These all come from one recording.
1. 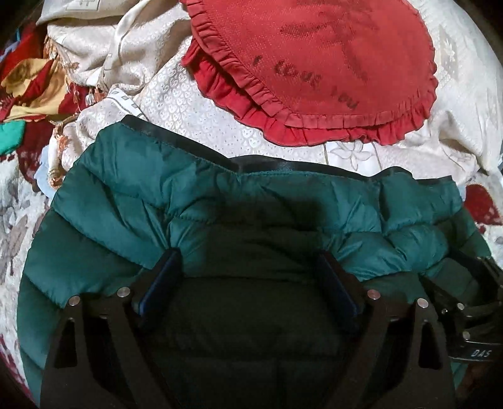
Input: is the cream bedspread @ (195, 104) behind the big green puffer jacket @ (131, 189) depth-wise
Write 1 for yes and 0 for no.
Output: 1
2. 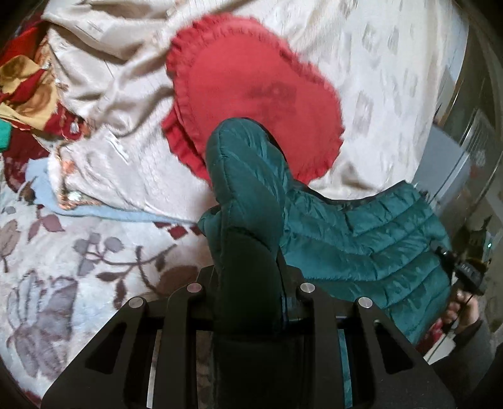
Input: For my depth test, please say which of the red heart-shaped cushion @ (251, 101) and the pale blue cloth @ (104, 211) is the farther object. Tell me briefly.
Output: The red heart-shaped cushion is the more distant one.
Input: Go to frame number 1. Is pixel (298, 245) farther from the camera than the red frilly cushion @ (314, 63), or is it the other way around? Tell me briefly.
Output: The red frilly cushion @ (314, 63) is more distant.
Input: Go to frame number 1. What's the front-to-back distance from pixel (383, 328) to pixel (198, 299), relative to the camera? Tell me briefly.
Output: Close to 0.037 metres.
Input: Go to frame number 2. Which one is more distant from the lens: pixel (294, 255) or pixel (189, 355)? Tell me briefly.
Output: Pixel (294, 255).
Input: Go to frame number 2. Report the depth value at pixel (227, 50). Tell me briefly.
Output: Somewhere near 0.252 metres.
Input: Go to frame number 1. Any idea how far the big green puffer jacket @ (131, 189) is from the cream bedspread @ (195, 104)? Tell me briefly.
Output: roughly 0.158 metres
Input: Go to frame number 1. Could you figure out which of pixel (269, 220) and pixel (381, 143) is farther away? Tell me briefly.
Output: Pixel (381, 143) is further.
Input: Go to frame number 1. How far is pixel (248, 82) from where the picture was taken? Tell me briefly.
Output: Its depth is about 0.187 metres.
